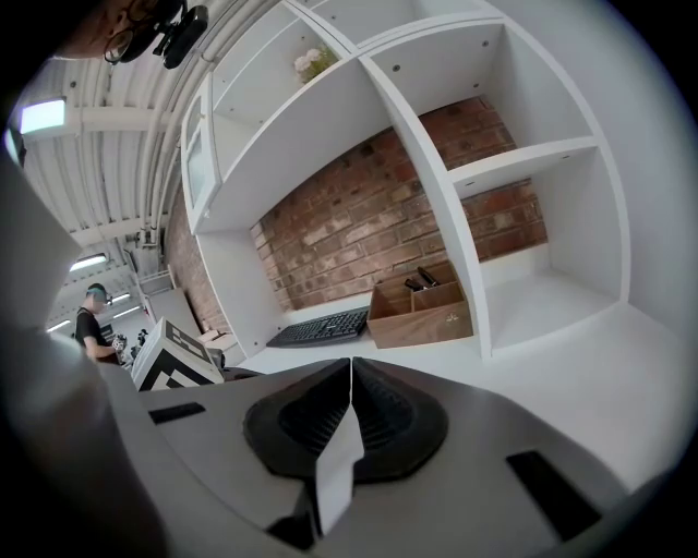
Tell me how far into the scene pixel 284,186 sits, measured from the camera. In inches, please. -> 19 inches from the camera.
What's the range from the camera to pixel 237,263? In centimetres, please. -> Close to 59 centimetres.
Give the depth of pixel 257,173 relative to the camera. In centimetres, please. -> Roughly 36 centimetres.
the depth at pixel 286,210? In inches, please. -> It's about 25 inches away.
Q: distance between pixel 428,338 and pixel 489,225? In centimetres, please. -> ~37 centimetres
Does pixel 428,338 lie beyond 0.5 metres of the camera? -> no
